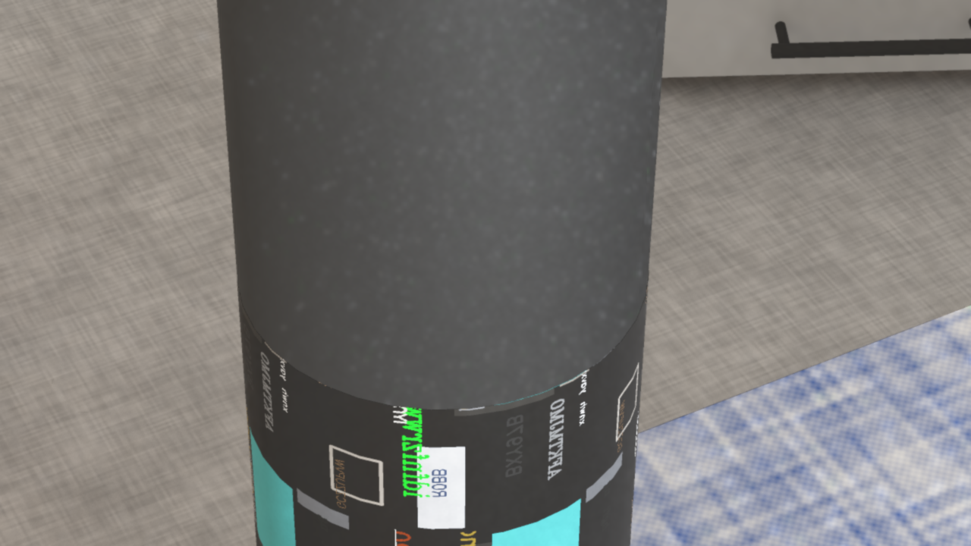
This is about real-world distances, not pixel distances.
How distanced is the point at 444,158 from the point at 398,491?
0.297 ft

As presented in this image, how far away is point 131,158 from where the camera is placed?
1847 millimetres

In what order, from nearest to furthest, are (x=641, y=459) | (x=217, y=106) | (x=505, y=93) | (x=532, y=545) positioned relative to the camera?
1. (x=505, y=93)
2. (x=532, y=545)
3. (x=641, y=459)
4. (x=217, y=106)

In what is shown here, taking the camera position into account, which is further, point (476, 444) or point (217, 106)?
point (217, 106)

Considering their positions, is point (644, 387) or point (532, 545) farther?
point (644, 387)

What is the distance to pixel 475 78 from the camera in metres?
0.468

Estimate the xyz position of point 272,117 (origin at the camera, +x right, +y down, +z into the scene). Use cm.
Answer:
(-4.0, -2.9, 48.8)

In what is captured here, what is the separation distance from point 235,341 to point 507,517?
1173 millimetres

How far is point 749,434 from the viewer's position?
73.4 centimetres

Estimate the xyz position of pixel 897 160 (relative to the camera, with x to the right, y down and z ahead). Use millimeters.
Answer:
(295, -81, 1853)

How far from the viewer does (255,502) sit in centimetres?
58.8

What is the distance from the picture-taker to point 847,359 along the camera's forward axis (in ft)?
2.485

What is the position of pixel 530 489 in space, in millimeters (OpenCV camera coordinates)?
(9, 45, 543)

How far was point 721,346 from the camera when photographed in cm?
170.7

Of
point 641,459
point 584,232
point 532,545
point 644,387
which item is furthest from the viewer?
point 644,387

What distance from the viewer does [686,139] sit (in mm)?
1869

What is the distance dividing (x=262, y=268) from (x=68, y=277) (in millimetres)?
1253

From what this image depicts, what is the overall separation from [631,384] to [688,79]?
1.384 m

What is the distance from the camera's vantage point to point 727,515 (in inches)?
27.98

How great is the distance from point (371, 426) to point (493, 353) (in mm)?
33

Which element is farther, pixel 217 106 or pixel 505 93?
pixel 217 106

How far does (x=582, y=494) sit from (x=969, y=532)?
0.622 ft

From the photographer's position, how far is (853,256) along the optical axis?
177.5 centimetres
